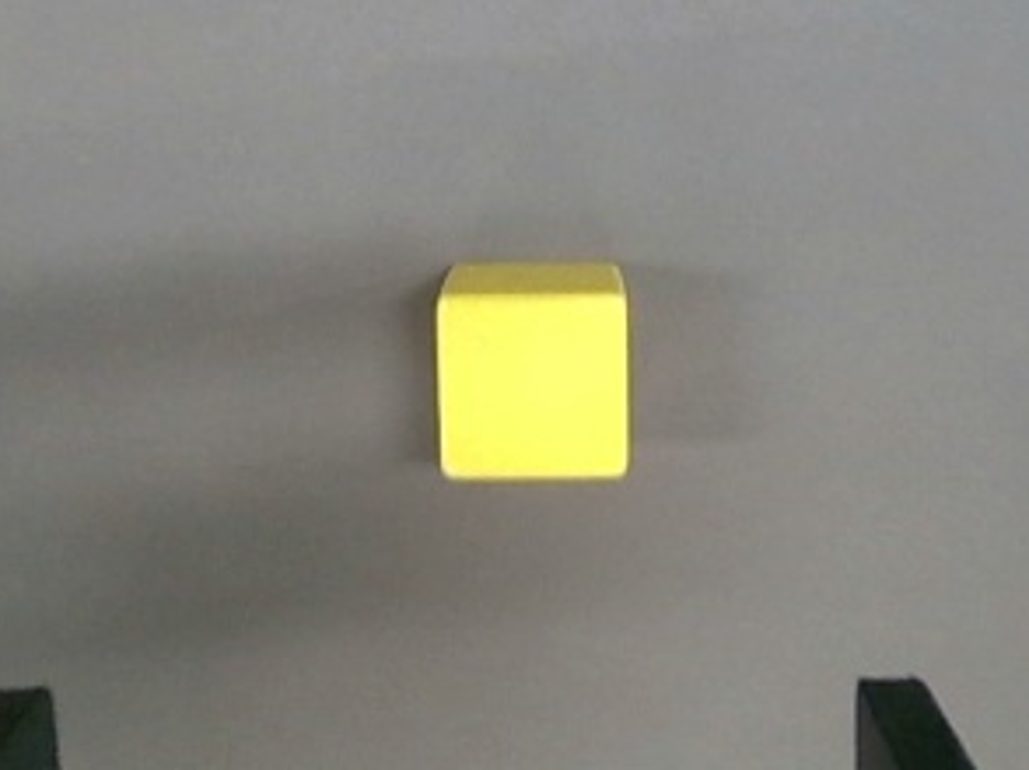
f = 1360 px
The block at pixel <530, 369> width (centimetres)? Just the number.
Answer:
5.0
